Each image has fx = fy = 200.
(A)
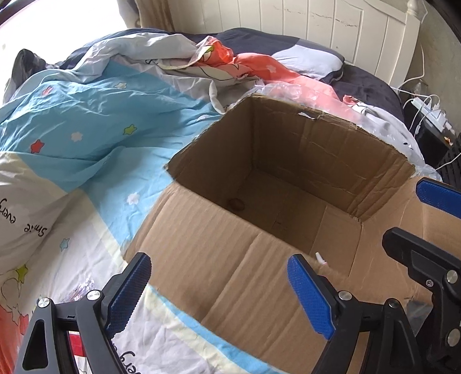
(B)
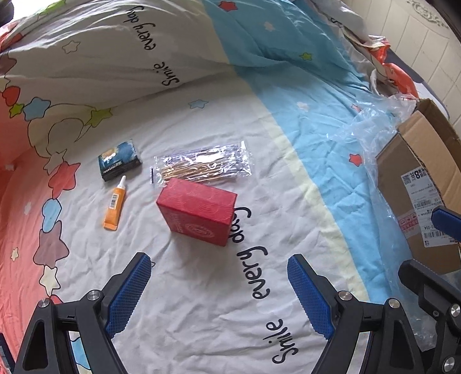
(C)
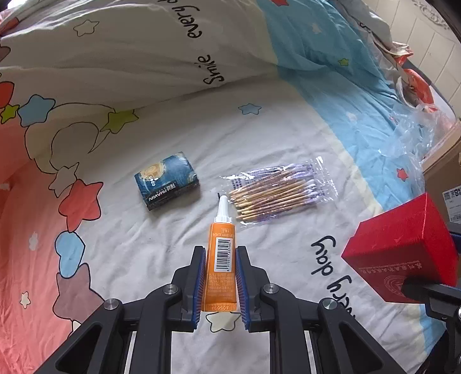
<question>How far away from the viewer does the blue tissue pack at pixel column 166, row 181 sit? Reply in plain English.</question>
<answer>Maybe 19.9 cm.</answer>
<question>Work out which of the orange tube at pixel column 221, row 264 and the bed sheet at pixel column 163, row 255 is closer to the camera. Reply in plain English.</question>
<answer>The orange tube is nearer the lens.</answer>
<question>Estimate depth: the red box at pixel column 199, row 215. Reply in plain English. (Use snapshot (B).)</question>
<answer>16.5 cm, roughly.</answer>
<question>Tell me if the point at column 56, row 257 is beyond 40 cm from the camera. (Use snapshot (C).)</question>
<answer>nope</answer>
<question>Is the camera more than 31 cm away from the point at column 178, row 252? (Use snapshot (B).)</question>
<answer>nope</answer>
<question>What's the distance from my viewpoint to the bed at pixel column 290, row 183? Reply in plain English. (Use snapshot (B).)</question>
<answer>Its depth is about 26.2 cm.</answer>
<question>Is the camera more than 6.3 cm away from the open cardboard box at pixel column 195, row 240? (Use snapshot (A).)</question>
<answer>yep</answer>
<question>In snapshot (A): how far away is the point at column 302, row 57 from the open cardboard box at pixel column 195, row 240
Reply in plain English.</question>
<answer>Straight line: 77.4 cm.</answer>
